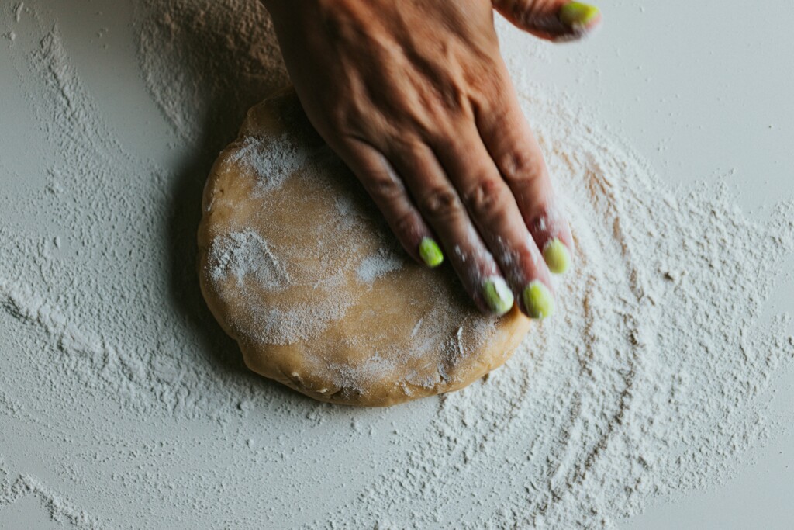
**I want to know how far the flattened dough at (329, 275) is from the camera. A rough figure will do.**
18 inches

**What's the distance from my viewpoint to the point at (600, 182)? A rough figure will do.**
19 inches

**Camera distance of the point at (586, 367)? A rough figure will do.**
19 inches

